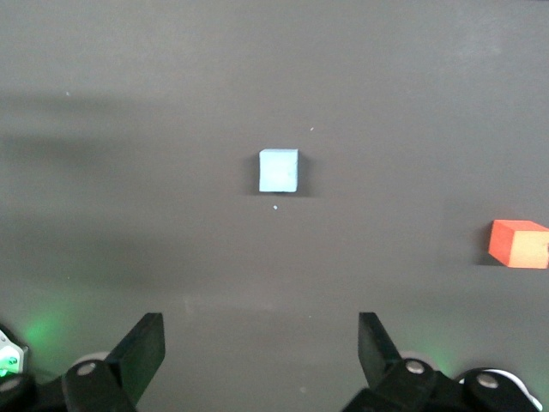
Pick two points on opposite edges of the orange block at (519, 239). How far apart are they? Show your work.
Real span: about 7.9 cm
Opposite edges: (518, 267), (520, 220)
Apparent span = sqrt((520 - 518)^2 + (267 - 220)^2) = 47 px
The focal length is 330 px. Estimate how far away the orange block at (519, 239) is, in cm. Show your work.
Distance = focal length * real span / apparent span = 330 * 7.9 / 47 = 55.5 cm
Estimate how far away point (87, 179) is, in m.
0.61
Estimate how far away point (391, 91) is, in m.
0.53
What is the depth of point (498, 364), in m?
0.64
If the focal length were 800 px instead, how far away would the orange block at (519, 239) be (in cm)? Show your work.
Distance = focal length * real span / apparent span = 800 * 7.9 / 47 = 134.5 cm
